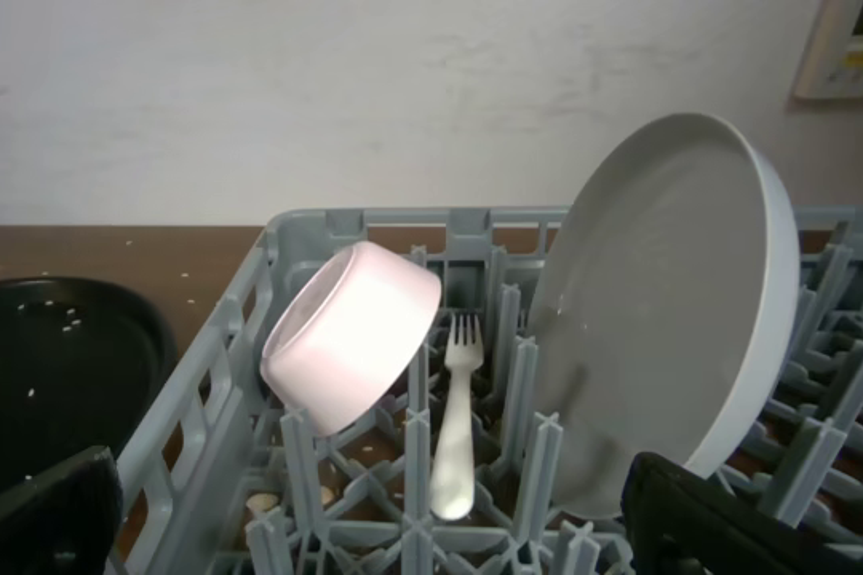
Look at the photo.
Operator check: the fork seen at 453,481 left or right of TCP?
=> The side of the gripper that the fork seen at 453,481 is on is the right.
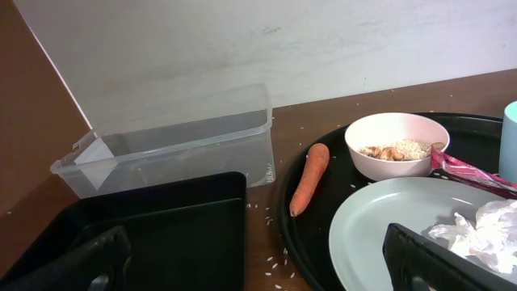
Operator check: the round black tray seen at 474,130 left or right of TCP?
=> The side of the gripper that the round black tray seen at 474,130 is on is the right.
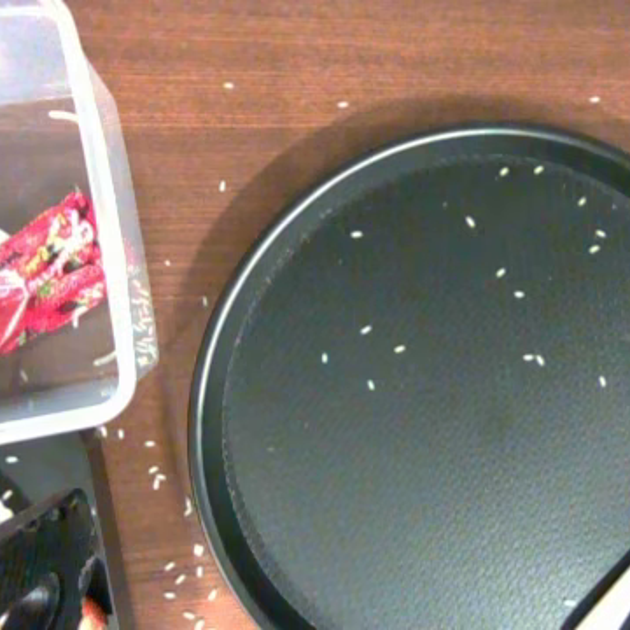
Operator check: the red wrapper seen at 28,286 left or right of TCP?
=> The side of the gripper that the red wrapper seen at 28,286 is on is the left.
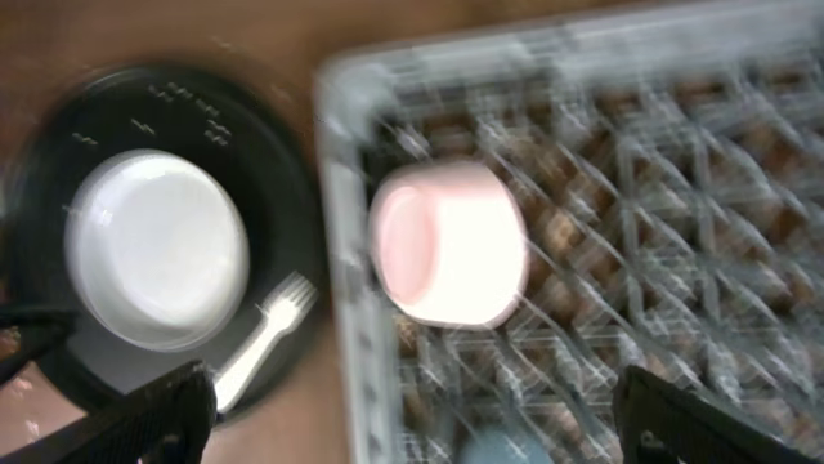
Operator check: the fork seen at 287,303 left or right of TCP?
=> The side of the gripper that the fork seen at 287,303 is on is the left.
